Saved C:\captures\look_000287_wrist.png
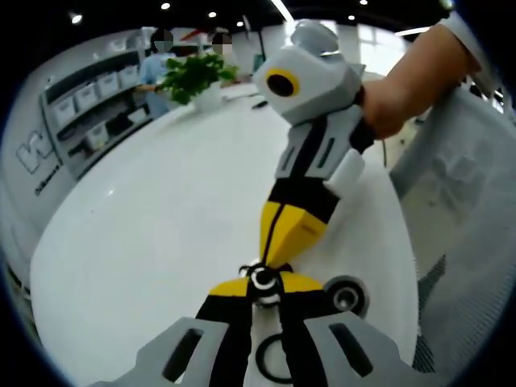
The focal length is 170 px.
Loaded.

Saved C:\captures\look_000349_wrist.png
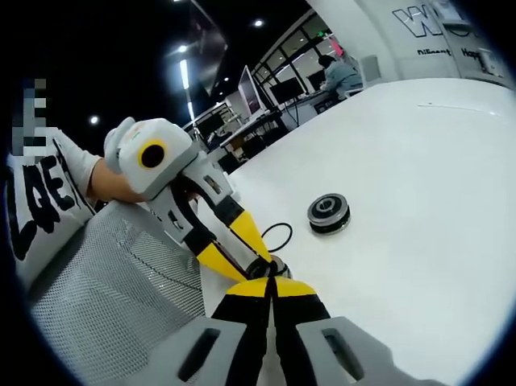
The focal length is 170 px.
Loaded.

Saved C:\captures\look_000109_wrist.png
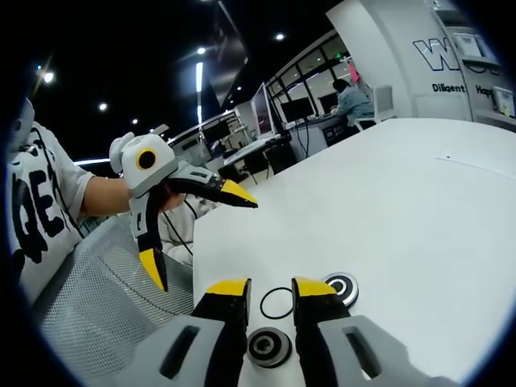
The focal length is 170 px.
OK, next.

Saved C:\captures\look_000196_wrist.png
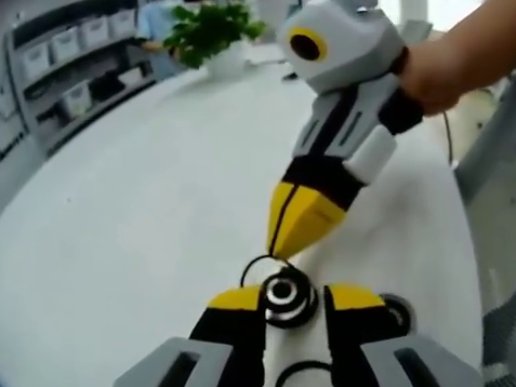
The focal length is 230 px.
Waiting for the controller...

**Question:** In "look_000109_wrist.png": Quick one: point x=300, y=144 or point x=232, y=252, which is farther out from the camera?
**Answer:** Point x=300, y=144

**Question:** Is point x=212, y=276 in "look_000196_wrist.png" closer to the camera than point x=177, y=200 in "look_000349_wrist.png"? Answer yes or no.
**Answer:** No

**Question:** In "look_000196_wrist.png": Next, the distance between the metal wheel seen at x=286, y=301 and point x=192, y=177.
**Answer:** 21.2 cm

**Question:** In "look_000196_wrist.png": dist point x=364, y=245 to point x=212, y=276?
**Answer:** 12.9 cm

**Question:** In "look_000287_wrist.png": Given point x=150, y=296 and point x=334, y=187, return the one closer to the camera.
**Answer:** Point x=334, y=187

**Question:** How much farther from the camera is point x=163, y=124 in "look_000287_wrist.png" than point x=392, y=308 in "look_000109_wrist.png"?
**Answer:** 62.5 cm

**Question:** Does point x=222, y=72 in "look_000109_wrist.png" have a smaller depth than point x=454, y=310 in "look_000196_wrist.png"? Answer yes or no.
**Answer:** No

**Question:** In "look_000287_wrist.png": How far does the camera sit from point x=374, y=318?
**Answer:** 9.3 cm

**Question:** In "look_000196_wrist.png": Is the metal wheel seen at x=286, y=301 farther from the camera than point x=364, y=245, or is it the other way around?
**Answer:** Point x=364, y=245

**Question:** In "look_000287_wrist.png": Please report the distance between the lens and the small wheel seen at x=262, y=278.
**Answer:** 12.4 cm

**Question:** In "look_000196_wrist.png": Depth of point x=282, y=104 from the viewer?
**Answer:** 43.5 cm

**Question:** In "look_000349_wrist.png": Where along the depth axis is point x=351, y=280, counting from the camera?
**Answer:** 10.6 cm

